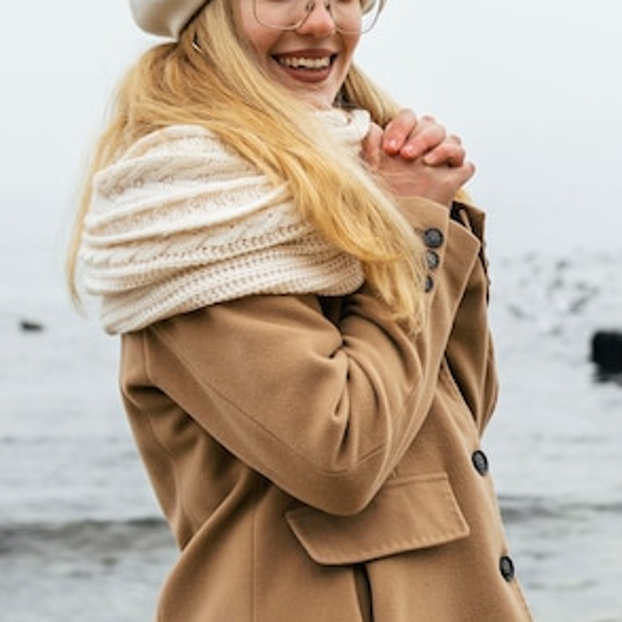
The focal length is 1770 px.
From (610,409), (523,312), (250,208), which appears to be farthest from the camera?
(523,312)

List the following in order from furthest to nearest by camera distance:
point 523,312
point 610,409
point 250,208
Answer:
point 523,312 → point 610,409 → point 250,208

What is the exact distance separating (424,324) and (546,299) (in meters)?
24.0

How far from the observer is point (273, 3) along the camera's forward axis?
1.96 metres

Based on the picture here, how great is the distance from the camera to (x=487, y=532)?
195 centimetres

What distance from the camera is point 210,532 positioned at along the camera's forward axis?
6.21 feet

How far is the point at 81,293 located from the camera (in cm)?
206

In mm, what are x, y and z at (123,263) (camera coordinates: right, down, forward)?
(-195, -49, 1848)

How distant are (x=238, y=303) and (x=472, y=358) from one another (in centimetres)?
38

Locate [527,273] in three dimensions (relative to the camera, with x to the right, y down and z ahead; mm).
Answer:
(3956, -670, 32434)

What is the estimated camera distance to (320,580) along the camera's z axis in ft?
6.02

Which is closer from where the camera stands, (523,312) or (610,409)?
(610,409)

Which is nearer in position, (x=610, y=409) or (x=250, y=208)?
(x=250, y=208)

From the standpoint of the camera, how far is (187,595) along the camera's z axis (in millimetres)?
1912

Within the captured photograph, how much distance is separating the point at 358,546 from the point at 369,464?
0.12 metres

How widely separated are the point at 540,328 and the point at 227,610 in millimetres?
20693

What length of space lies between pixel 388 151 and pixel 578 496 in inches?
374

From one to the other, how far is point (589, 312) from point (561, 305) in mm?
774

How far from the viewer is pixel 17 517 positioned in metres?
11.1

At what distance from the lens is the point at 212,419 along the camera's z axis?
1.82m

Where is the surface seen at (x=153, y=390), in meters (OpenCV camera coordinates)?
(-0.17, 0.09, 1.92)

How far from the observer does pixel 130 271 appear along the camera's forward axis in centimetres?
184

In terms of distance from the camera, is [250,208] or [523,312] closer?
[250,208]
